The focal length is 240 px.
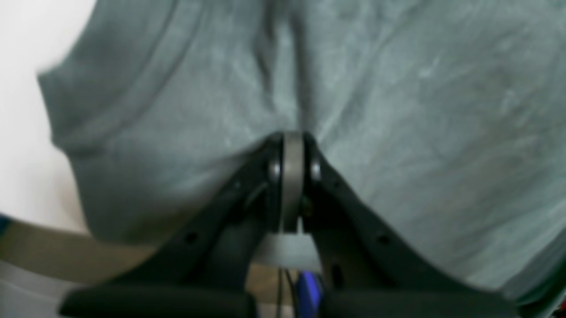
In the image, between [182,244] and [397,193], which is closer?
[182,244]

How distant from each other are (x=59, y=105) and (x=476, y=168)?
20.2 centimetres

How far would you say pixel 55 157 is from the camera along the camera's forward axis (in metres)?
0.098

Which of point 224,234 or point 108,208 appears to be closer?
point 224,234

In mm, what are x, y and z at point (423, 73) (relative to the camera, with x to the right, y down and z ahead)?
(66, -43, 117)

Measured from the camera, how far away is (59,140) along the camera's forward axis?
0.311ft

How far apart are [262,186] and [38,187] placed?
0.100 metres

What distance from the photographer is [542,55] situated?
119mm

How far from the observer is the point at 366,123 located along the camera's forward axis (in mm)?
118

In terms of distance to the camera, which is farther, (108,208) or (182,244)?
(108,208)

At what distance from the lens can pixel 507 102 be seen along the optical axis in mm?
126

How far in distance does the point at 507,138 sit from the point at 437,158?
0.042m

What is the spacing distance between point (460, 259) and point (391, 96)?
0.413 ft

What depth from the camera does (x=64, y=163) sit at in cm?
10.0

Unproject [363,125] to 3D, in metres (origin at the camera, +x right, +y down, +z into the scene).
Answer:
(0.037, -0.018, 0.118)

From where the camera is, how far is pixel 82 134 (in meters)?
0.095

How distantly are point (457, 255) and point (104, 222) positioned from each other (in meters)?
0.210

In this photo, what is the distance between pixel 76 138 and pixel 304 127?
95 millimetres

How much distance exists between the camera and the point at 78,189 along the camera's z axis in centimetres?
10.7

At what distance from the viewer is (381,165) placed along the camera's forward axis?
0.128 meters

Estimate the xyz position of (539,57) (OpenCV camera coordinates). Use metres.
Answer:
(0.128, -0.053, 0.119)
